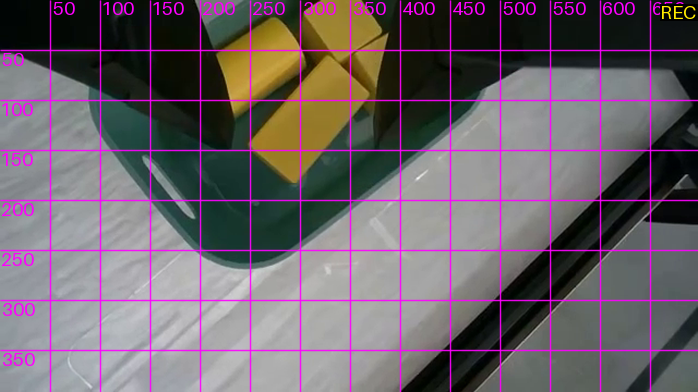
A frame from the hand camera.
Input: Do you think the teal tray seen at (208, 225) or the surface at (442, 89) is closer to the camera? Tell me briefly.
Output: The surface at (442, 89) is closest.
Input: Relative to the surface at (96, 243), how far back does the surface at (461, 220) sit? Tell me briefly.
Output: Roughly 4.4 cm.
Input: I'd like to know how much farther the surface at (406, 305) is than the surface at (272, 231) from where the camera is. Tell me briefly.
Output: 4.3 cm behind.
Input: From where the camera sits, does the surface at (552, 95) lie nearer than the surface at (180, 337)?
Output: No.
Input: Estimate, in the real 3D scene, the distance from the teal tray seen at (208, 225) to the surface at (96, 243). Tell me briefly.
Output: roughly 7.9 cm
